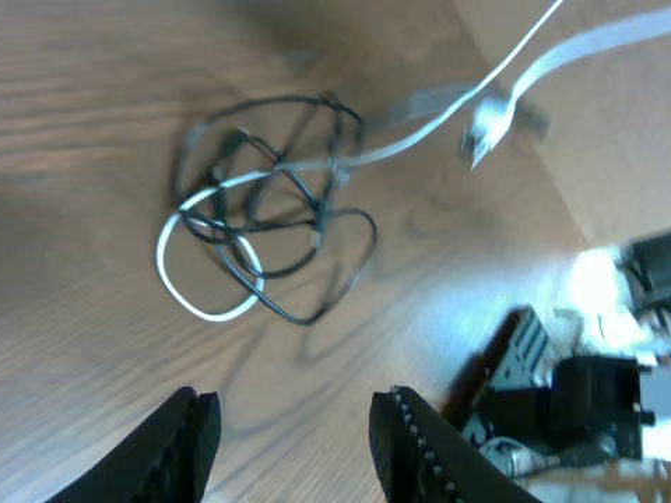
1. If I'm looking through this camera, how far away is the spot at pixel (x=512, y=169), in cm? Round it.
About 81 cm.
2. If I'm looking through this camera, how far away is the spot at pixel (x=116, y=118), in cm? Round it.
About 35 cm.
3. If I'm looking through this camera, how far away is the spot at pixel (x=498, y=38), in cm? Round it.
About 86 cm.
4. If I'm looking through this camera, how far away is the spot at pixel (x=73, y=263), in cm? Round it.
About 30 cm.
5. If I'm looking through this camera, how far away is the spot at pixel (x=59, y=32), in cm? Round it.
About 34 cm.
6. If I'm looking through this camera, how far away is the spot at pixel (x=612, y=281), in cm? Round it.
About 348 cm.
